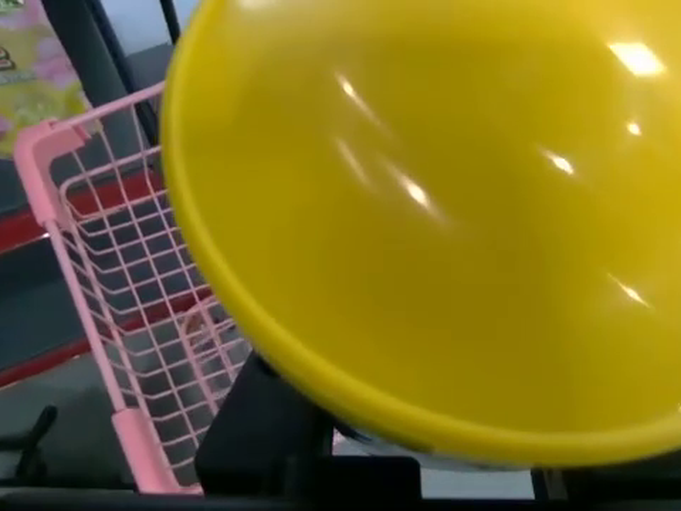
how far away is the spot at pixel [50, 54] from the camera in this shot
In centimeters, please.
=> 49
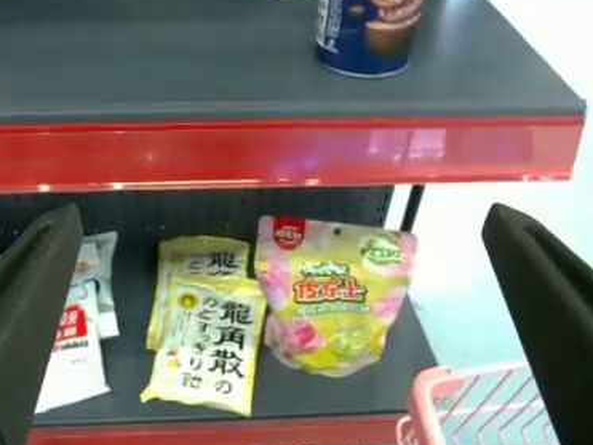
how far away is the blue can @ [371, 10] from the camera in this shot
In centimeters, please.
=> 34
